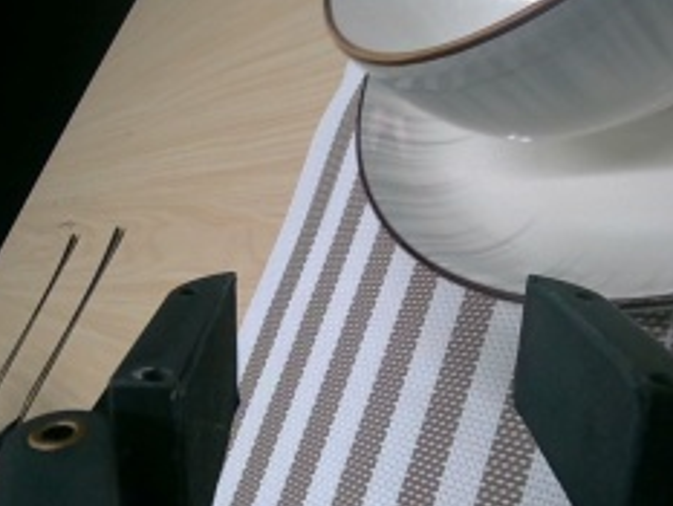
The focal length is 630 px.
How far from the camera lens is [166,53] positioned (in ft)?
1.74

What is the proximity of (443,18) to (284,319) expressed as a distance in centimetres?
12.0

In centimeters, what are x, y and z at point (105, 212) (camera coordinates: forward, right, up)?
(45.0, -16.8, 2.9)

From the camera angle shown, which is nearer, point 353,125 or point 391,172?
point 391,172

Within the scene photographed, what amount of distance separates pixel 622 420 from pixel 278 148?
9.90 inches

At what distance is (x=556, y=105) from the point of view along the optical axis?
4.67 inches

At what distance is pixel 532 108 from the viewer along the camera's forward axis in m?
0.12

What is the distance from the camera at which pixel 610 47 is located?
0.10 m

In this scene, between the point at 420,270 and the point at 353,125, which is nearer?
the point at 420,270

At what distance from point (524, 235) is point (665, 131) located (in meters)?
0.04

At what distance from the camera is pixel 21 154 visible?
1.16 meters

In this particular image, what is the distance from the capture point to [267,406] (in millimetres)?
221

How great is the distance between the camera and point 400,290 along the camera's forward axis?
202 mm

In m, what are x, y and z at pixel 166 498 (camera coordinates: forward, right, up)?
(0.072, -0.020, -0.029)

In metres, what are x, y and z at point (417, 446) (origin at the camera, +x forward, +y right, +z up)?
(0.169, 0.022, -0.052)

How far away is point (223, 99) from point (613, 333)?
1.124 ft

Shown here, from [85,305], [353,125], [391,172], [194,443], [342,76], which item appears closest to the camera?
[194,443]

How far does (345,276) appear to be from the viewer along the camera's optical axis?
22.5 cm

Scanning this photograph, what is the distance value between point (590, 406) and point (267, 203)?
223 mm

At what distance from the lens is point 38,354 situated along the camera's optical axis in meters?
0.41

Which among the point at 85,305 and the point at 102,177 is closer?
the point at 85,305

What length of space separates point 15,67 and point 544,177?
121.2cm

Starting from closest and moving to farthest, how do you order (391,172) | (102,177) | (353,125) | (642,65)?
1. (642,65)
2. (391,172)
3. (353,125)
4. (102,177)
